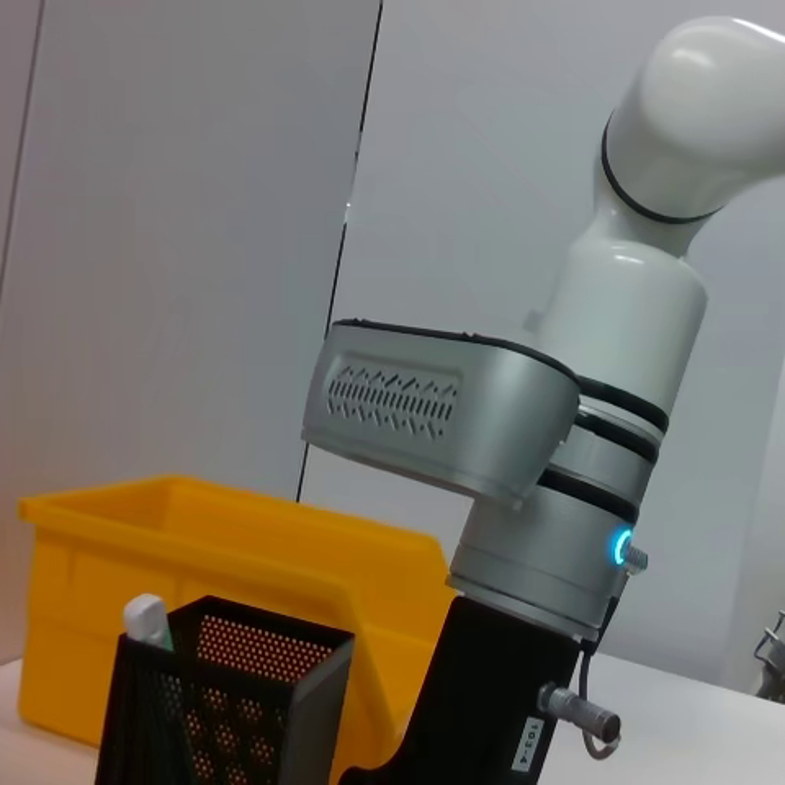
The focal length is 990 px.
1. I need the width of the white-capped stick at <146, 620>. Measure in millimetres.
about 17 millimetres
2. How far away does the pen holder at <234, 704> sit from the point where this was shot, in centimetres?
about 36 centimetres
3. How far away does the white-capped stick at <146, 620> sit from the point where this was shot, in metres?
about 0.37 metres
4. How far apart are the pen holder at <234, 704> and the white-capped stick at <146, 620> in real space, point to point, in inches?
about 2 inches
